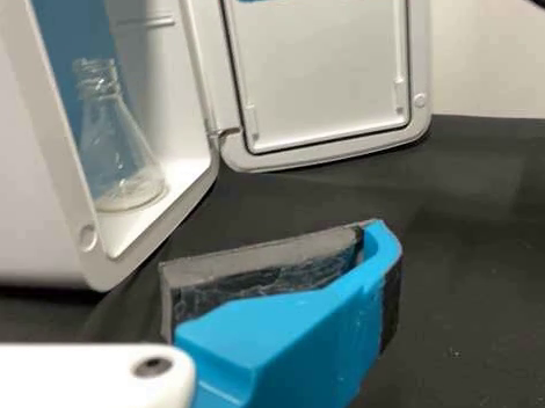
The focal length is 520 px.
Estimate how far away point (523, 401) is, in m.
0.28
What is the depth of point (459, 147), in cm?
63.2
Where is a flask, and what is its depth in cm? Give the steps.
Position in the image: (117, 143)
Opposite edges: (87, 58), (134, 207)
Size in the image = √((134 − 87)² + (207 − 58)²) = 156 px
Actual size ≈ 14.5 cm
Distance = focal length × actual size ÷ size in the image = 520 × 14.5 ÷ 156 = 48.3 cm
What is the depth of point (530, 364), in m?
0.30
